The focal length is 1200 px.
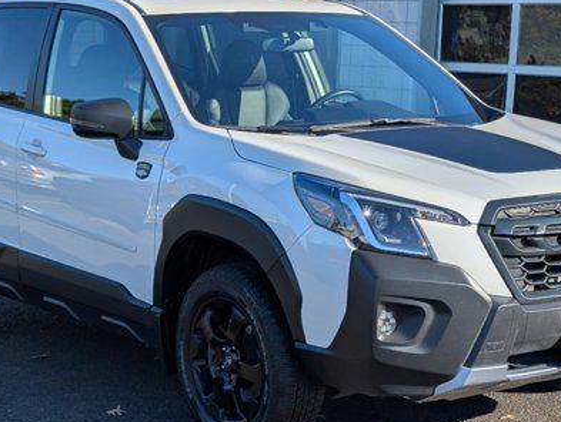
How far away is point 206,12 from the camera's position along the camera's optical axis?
5696 mm

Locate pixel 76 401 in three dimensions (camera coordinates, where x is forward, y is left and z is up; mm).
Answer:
(5724, 974, -909)

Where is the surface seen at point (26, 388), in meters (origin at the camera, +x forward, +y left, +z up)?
(5.93, 1.25, -0.88)

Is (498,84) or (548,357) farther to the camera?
(498,84)

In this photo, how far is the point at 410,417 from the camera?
5443 mm

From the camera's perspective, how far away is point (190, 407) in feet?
16.8

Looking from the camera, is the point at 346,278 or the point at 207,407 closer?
the point at 346,278

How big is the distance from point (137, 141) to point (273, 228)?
3.23 feet

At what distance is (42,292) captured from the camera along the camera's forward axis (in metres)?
5.89

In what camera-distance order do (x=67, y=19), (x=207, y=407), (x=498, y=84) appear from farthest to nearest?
(x=498, y=84)
(x=67, y=19)
(x=207, y=407)

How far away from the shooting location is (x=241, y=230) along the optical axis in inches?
183

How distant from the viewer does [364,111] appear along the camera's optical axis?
5.46m

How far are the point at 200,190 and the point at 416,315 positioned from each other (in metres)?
1.09

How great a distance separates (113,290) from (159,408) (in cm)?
64

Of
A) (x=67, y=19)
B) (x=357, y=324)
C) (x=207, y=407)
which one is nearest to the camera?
(x=357, y=324)

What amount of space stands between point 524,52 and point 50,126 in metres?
7.59

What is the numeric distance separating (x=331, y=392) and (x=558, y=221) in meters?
1.10

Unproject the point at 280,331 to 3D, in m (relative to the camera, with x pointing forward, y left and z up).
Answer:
(4.59, 0.00, -0.46)

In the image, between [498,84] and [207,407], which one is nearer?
[207,407]

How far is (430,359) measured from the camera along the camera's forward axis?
4.29 m

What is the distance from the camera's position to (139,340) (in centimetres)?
533

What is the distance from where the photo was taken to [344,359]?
14.2ft

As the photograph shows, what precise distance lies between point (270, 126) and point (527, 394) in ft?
6.10
